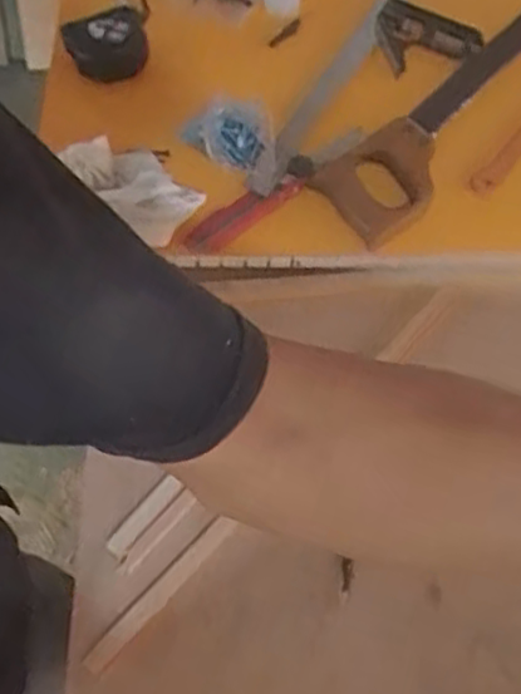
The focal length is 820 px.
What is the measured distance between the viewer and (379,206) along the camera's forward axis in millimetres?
719

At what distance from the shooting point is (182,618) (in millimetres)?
607

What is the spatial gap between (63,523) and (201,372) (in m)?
1.239

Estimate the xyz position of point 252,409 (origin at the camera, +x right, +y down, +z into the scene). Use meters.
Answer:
(-0.003, 0.025, 0.318)

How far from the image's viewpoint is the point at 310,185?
2.445 feet

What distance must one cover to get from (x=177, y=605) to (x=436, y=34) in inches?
23.18

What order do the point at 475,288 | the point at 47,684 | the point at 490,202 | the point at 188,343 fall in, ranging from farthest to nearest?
the point at 490,202
the point at 47,684
the point at 475,288
the point at 188,343

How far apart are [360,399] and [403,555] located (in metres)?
0.065

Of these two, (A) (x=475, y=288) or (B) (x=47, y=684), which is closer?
(A) (x=475, y=288)

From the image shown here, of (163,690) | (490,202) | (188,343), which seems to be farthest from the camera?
(490,202)

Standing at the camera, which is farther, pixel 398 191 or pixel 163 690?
pixel 398 191

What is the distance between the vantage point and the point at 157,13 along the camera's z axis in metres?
0.850

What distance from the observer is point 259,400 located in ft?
1.045

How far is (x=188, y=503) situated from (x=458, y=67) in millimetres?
494

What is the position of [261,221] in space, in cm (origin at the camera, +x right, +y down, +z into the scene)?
(0.1, -11.2, 73.8)

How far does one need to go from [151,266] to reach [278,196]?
45.4 cm

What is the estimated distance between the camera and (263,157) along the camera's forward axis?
71.7 cm

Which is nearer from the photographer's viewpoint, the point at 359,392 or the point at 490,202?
the point at 359,392

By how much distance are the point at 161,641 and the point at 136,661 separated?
2.2 centimetres

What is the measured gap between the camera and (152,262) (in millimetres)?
296

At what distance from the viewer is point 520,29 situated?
2.511 ft

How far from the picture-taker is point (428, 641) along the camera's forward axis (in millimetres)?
597

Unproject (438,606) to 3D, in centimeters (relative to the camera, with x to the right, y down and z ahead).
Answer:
(13.4, 19.6, 60.7)
